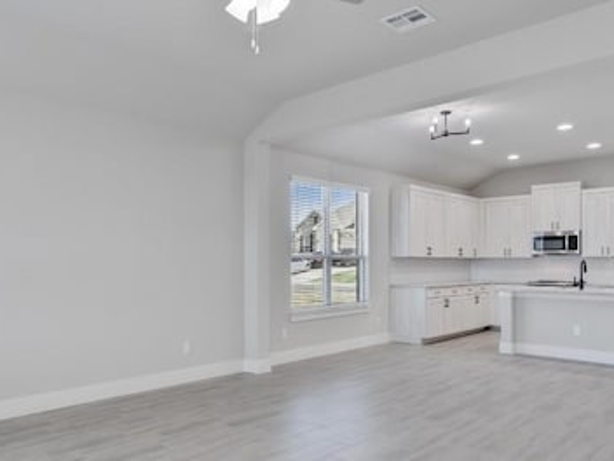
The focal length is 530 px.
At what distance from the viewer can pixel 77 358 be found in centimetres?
450

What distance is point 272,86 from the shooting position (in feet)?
17.5

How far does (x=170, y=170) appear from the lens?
5.43m

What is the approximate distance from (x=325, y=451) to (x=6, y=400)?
2.63 meters

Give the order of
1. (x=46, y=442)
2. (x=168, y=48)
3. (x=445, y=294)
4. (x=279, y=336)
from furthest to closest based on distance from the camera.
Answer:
(x=445, y=294), (x=279, y=336), (x=168, y=48), (x=46, y=442)

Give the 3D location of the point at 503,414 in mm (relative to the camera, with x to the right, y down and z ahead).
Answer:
(1615, 1554, 4560)

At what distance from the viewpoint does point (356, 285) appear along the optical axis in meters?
8.00

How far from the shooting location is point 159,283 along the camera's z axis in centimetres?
525

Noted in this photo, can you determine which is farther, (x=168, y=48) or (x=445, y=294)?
(x=445, y=294)

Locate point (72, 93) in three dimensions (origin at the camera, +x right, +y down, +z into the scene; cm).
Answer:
(-208, -120, 448)

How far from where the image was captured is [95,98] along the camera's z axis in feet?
15.2

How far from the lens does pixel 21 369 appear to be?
410 centimetres

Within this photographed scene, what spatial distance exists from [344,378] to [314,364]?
2.72ft

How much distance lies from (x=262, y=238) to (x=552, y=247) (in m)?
5.75

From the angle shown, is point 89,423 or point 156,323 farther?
point 156,323

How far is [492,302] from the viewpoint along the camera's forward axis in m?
10.3

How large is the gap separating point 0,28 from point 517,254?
9075 millimetres

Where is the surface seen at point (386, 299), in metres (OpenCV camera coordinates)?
(1.21, 1.11, 8.52)

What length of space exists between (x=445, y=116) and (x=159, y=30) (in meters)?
3.92

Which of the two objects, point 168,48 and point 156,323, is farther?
point 156,323

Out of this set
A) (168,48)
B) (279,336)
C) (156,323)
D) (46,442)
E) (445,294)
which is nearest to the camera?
(46,442)

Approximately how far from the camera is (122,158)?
499 cm

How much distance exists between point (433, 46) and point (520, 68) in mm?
684
